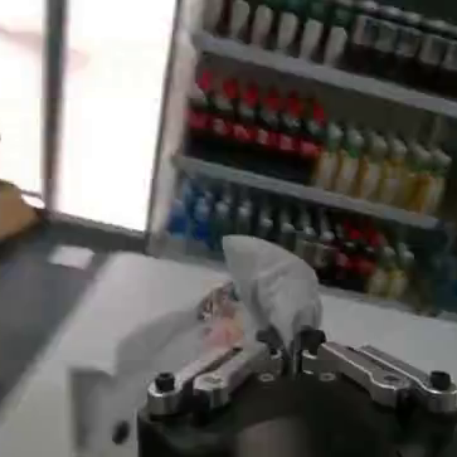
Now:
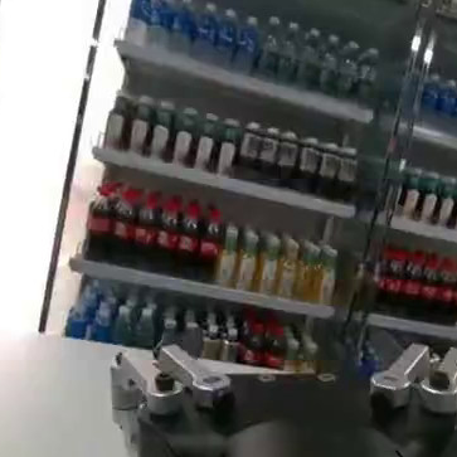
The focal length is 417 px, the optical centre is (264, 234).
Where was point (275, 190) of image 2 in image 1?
[388, 86]
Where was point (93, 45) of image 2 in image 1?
out of view
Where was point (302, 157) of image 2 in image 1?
[426, 47]
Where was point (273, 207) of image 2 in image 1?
[379, 101]
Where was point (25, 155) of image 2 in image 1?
[116, 35]
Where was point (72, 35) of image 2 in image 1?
out of view
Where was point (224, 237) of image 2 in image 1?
[326, 137]
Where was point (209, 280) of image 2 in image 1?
[308, 182]
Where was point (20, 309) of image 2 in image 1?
[121, 192]
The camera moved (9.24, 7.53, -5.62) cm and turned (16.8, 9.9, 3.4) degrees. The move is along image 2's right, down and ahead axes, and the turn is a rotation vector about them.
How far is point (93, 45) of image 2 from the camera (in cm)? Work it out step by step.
Same point in image 1: out of view, so can't triangulate
Depth by eye ≈ 118.0 cm
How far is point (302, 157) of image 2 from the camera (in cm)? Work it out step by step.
Same point in image 1: (426, 47)
Lens distortion: small
Without the rotation = (426, 47) rotated by (-16.8, -9.9, -3.4) degrees = (331, 179)
Parallax in x = 331 - 302 = 29 px
Pixels from centre = 331 - 264 = 67 px
Depth = (focal length · move right - pixels from centre · move ahead) / parallax = (417 · 9.24 - 67 · (-5.62)) / 29 = (3853.08 - (-376.54)) / 29 = 4229.62 / 29 = 145.8 cm
